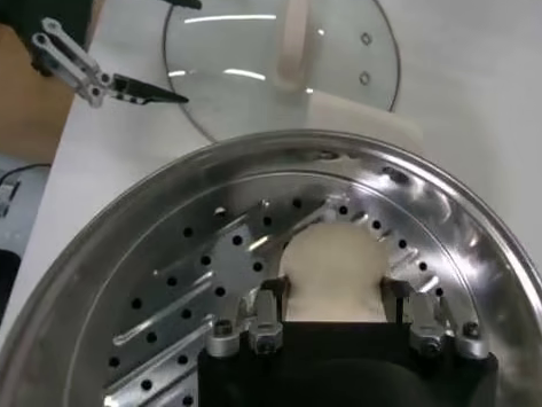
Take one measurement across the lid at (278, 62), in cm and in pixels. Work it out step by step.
Real size: about 27.3 cm
Opposite edges: (166, 62), (398, 62)
Size in pixels = 398 - 166 = 232 px
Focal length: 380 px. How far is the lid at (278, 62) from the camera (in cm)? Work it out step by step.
Distance from the camera = focal length * real size / size in pixels = 380 * 27.3 / 232 = 44.7 cm
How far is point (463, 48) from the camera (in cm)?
49.7
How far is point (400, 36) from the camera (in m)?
0.479
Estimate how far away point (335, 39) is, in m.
0.458
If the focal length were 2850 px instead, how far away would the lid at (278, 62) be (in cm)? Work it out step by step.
Distance from the camera = focal length * real size / size in pixels = 2850 * 27.3 / 232 = 335.4 cm
